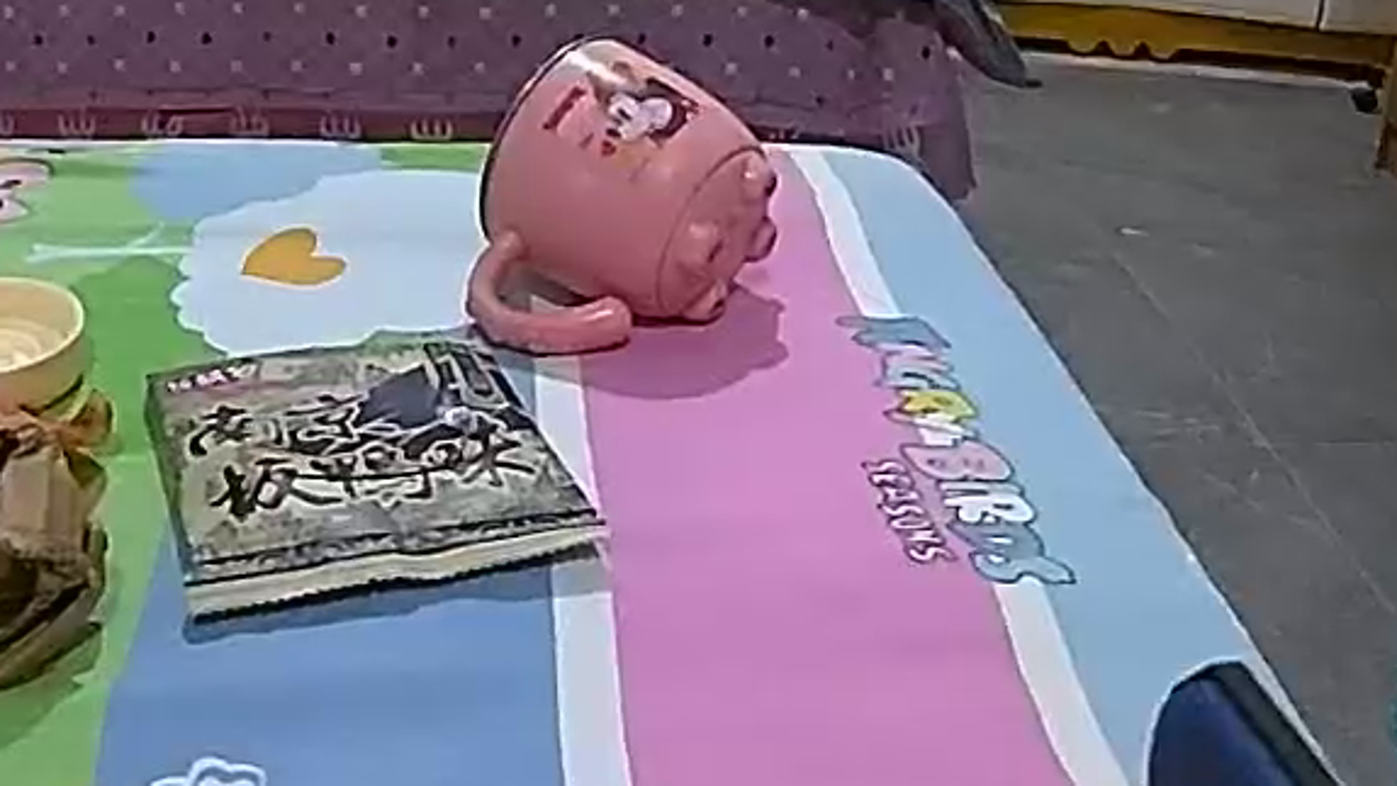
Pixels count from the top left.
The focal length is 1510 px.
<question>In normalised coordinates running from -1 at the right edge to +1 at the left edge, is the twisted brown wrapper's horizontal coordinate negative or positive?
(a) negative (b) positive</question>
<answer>b</answer>
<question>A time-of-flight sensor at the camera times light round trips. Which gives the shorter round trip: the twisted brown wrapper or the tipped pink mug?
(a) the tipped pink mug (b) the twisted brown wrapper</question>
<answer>b</answer>
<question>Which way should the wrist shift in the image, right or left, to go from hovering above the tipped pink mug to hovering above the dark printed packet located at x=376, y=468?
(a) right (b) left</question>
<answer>b</answer>
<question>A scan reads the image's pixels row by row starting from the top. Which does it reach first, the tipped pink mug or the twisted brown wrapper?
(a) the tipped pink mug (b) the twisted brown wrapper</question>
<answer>a</answer>
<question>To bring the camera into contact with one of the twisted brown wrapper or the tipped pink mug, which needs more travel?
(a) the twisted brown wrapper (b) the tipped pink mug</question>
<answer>b</answer>
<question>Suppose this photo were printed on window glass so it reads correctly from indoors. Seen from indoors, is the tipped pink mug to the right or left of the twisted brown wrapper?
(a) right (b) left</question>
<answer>a</answer>
